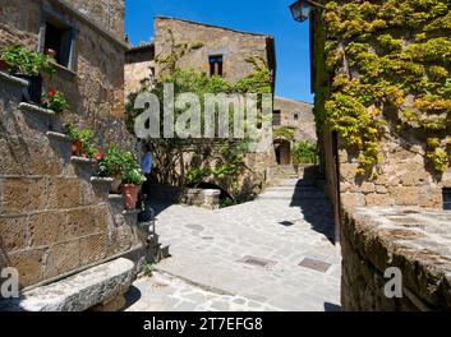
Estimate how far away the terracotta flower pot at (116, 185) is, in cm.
495.1
